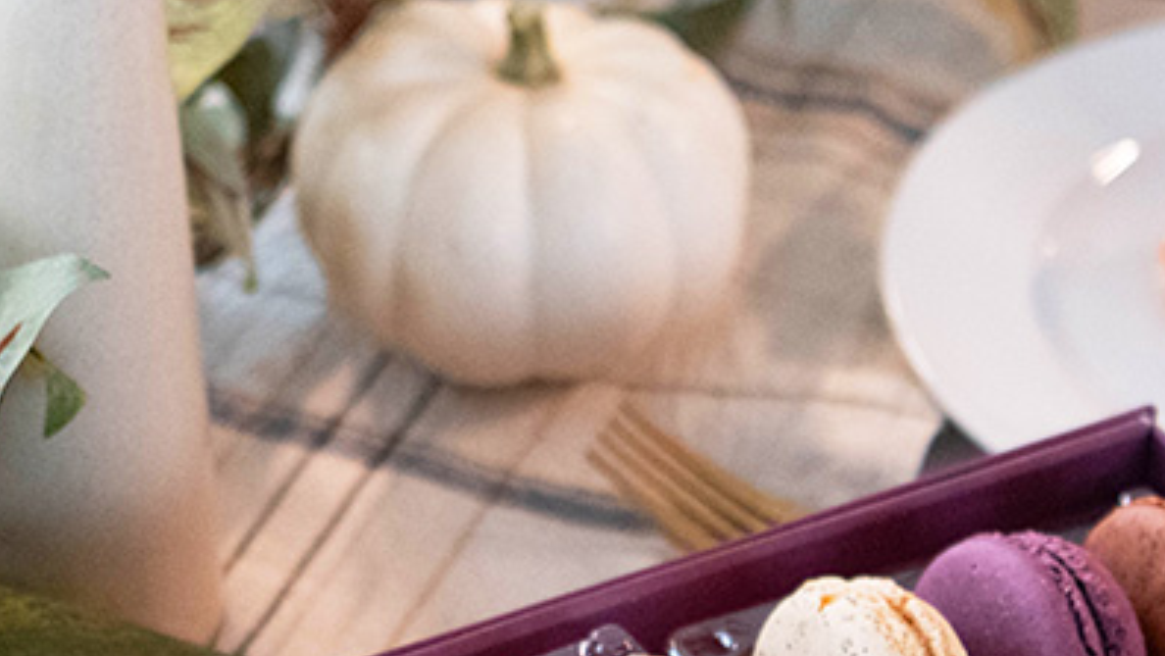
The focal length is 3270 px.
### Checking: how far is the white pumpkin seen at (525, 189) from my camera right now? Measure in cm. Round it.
69

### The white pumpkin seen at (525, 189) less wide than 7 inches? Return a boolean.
True

